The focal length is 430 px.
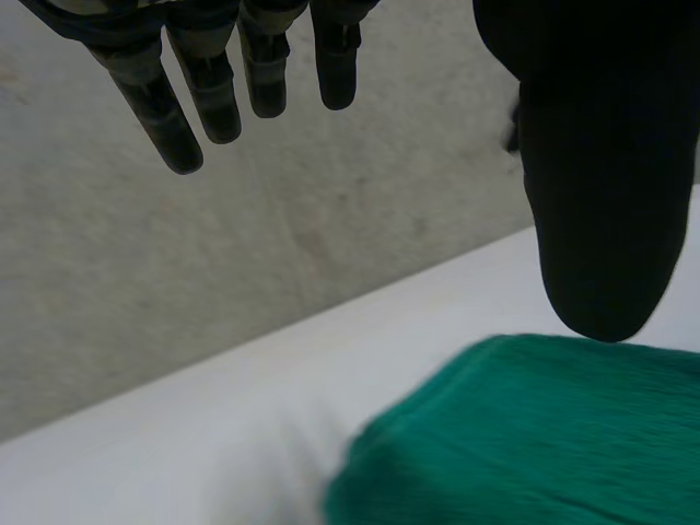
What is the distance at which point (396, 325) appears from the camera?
1.667 feet

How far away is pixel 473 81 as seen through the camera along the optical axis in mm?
700

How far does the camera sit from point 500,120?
2.381ft

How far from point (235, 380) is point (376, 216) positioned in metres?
0.319

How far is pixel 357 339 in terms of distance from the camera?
0.498 m

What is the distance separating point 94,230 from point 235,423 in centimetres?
31.8

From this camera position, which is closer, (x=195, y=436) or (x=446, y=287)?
(x=195, y=436)

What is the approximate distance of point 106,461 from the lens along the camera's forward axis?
38.9 cm

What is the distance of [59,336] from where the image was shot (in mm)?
525

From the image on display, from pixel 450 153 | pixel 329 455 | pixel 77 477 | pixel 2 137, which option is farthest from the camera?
pixel 450 153

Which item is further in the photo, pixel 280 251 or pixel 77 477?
pixel 280 251

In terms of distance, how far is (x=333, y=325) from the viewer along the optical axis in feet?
1.883

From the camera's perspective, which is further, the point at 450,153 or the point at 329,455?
the point at 450,153

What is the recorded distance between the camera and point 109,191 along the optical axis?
0.530m

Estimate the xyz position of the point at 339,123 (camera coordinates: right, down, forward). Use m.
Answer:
(-0.017, -0.209, 0.627)

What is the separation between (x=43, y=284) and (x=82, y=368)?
0.113m

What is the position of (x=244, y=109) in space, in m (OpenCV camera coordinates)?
(-0.144, -0.211, 0.577)

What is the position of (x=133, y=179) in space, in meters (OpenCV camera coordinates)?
(-0.274, -0.109, 0.539)

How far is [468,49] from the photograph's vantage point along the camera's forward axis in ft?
2.269

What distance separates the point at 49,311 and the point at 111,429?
176mm

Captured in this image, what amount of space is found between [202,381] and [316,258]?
229 mm

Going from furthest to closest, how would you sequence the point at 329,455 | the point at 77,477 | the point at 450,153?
the point at 450,153 → the point at 77,477 → the point at 329,455

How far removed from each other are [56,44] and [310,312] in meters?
0.456
